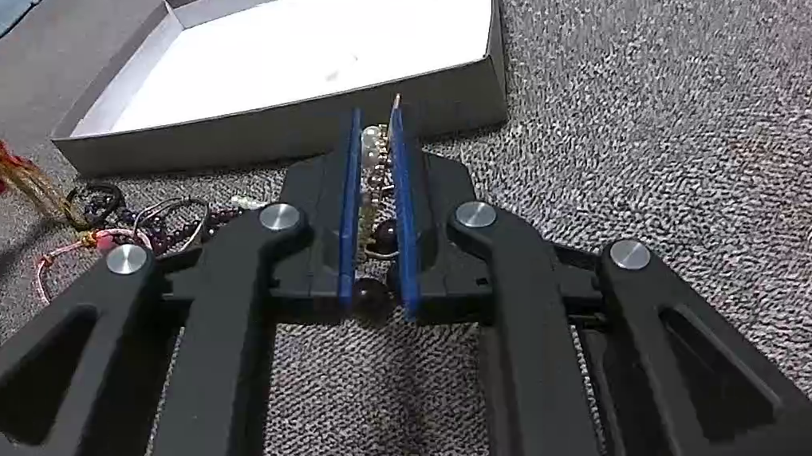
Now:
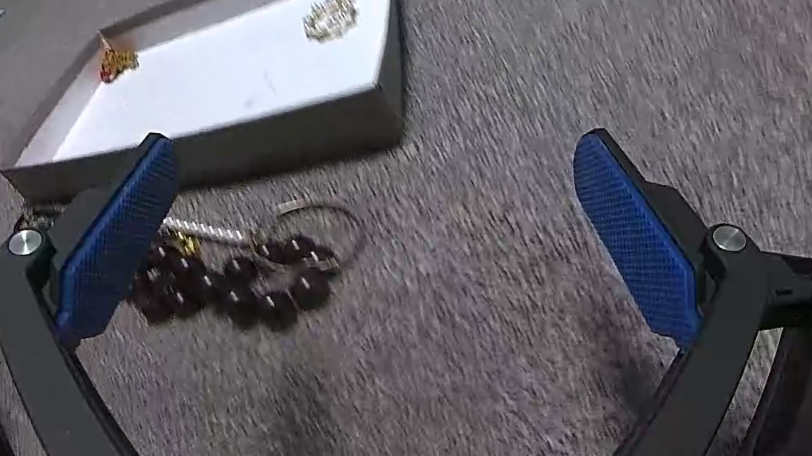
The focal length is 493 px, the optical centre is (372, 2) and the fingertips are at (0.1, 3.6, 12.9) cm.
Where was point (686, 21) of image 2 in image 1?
[790, 6]
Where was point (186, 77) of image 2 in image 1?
[260, 48]
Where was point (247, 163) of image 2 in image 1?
[330, 140]
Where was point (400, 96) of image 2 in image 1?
[504, 73]
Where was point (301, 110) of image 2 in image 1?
[397, 84]
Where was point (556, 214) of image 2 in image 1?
[677, 200]
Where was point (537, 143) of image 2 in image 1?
[652, 126]
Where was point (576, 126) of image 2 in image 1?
[691, 108]
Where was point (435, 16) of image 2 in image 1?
out of view
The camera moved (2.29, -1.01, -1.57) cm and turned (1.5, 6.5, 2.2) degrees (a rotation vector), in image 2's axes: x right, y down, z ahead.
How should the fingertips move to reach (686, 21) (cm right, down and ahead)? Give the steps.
In image 1: (790, 6)
Lens distortion: too large to triangulate
Depth by eye ≈ 21.1 cm
Right of the camera ≈ 15.7 cm
Down from the camera ≈ 0.9 cm
Offset = (right, down, depth) - fingertips = (15.7, 0.9, 21.1) - (0.1, 3.6, 12.9) = (15.6, -2.7, 8.2) cm
Is that point where the fingertips would close? no
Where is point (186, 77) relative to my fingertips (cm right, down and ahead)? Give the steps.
In image 1: (260, 48)
Lens distortion: too large to triangulate
Depth by eye ≈ 35.1 cm
Right of the camera ≈ -14.1 cm
Down from the camera ≈ 5.7 cm
Offset = (right, down, depth) - fingertips = (-14.1, 5.7, 35.1) - (0.1, 3.6, 12.9) = (-14.2, 2.1, 22.2) cm
Is that point where the fingertips would close? no
